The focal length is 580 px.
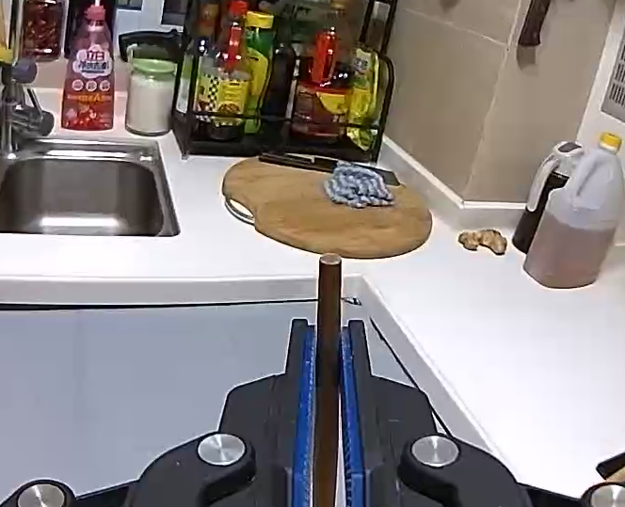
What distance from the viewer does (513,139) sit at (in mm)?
896

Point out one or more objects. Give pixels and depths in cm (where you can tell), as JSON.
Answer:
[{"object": "round wooden board", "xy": [330, 210], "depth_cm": 90.8}, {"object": "dark brown chopstick", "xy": [324, 426]}]

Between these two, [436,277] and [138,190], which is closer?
[436,277]

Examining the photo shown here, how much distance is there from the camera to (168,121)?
3.595 ft

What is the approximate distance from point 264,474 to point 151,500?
0.058 ft

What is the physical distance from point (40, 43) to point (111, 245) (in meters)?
0.556

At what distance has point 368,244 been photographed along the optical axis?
836mm

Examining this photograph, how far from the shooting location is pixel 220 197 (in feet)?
3.002

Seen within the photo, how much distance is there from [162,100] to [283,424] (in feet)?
3.493

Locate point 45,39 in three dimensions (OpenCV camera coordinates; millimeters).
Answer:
(-532, -410, 997)

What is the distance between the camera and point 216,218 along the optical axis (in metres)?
0.849

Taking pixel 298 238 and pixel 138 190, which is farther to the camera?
pixel 138 190

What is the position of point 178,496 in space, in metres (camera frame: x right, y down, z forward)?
(-0.018, 0.033, 0.072)

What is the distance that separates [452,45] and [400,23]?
0.191m

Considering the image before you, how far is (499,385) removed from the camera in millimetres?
624

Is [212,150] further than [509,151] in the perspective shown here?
Yes

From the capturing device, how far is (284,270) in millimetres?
760

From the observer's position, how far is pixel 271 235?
0.828m
